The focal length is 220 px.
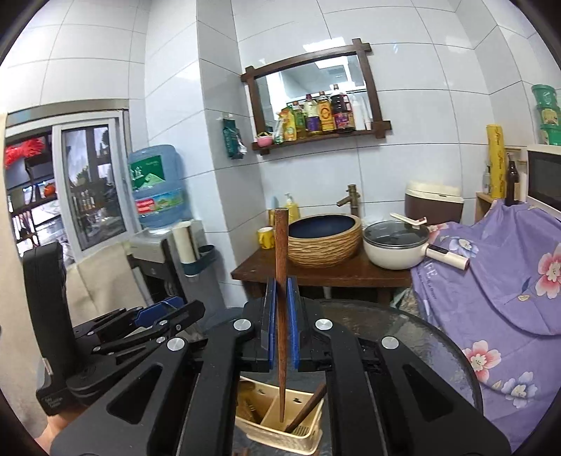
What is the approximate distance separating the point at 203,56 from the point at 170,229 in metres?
0.896

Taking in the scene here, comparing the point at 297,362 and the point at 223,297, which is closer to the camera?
the point at 297,362

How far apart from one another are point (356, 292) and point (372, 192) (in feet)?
1.772

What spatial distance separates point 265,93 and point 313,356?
53.34 inches

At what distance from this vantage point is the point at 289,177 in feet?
4.045

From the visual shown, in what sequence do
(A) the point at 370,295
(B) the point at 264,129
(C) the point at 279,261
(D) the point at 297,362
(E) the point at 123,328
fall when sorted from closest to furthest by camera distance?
(D) the point at 297,362, (C) the point at 279,261, (E) the point at 123,328, (A) the point at 370,295, (B) the point at 264,129

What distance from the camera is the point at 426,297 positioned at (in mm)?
608

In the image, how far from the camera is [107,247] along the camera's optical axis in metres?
0.846

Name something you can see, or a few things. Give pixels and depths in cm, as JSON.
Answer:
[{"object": "reddish wooden chopstick", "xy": [281, 280], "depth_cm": 12.0}]

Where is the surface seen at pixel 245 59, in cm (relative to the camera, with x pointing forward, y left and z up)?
(107.2, 22.0, 107.6)

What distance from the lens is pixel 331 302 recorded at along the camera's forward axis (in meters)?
0.657

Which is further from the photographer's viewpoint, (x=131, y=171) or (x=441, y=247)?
(x=131, y=171)

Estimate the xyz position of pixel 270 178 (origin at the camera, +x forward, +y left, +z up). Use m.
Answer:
(1.279, 0.054, 0.286)

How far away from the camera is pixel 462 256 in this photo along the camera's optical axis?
1.711 feet

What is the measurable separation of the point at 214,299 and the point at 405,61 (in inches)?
66.40

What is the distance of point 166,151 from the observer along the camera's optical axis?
0.867 meters

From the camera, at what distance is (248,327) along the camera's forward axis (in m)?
0.077

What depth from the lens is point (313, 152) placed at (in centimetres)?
113.0
